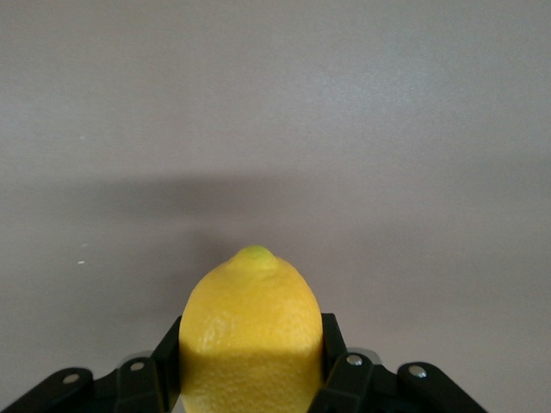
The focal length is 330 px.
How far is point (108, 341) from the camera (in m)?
0.267
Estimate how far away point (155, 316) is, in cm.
26.3
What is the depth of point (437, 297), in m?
0.258
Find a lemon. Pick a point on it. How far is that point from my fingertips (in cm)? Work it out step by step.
Where the fingertips would meet: pixel (255, 329), depth ≈ 16.4 cm
Lemon: pixel (251, 331), depth ≈ 11.6 cm
Forward = object depth − fingertip depth = 11.6 − 16.4 = -4.8 cm
Right of the fingertips ≈ 0.2 cm
Down from the fingertips ≈ -1.7 cm
Straight-line distance = √(forward² + right² + down²) = √((-4.8)² + 0.2² + (-1.7)²) = 5.1 cm
